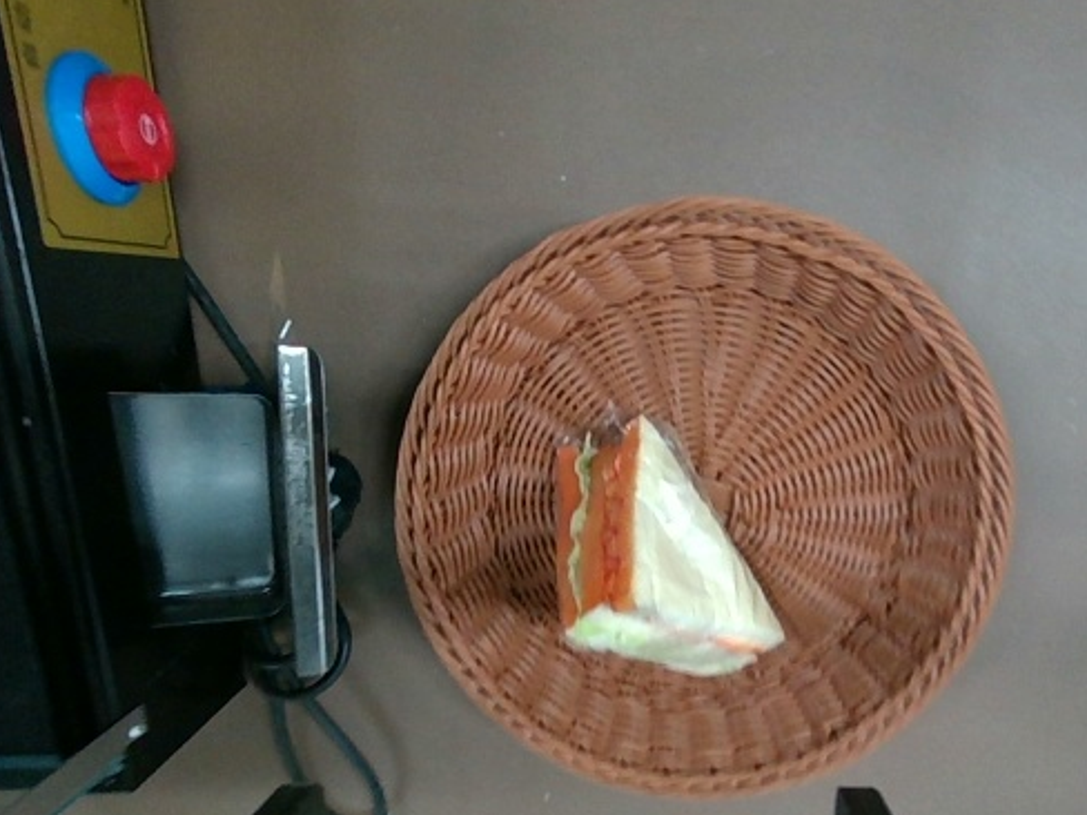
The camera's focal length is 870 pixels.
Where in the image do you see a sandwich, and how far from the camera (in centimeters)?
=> (658, 560), 36.2 cm
